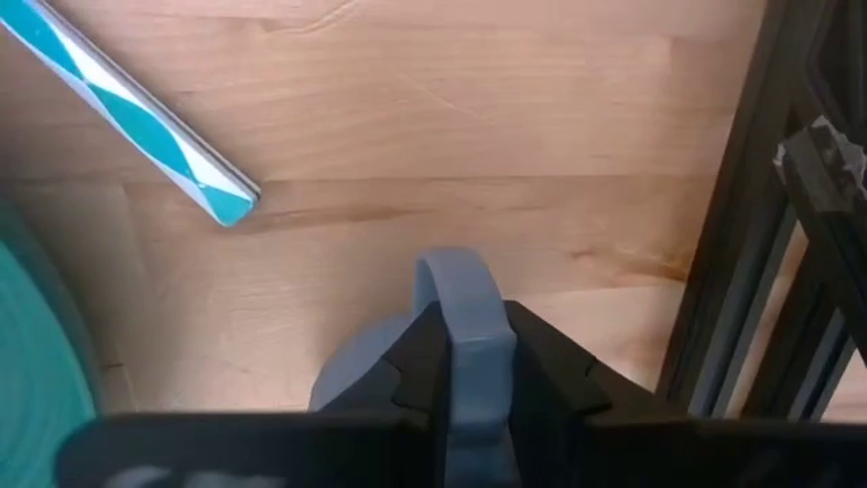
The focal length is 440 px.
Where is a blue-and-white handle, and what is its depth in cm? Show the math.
Pixel: (136, 115)
Edge pixels: (111, 122), (142, 86)
Apparent size = √((142 − 111)² + (122 − 86)²) = 48 px
True size ≈ 1.2 cm
Depth = focal length × true size ÷ apparent size = 440 × 1.2 ÷ 48 = 11.0 cm
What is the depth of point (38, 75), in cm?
11.7
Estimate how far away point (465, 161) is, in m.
0.142
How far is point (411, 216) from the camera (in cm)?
14.7
